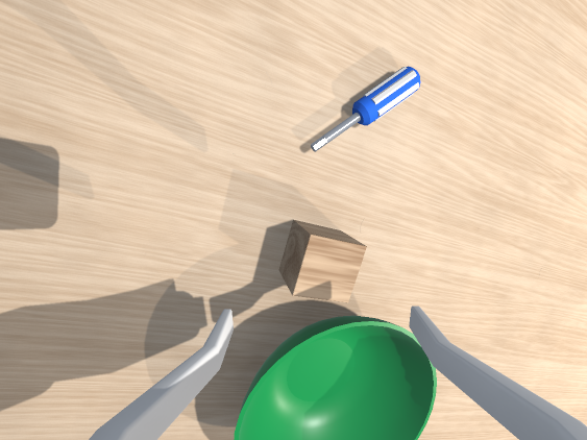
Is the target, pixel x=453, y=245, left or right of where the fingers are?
Right.
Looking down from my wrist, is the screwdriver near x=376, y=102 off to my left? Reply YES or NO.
NO.
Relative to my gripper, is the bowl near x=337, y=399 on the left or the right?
Right.
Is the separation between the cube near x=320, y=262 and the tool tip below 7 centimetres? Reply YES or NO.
YES.
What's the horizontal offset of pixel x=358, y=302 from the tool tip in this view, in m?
Right: 0.040 metres.
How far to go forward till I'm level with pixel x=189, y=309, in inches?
2.1 inches.
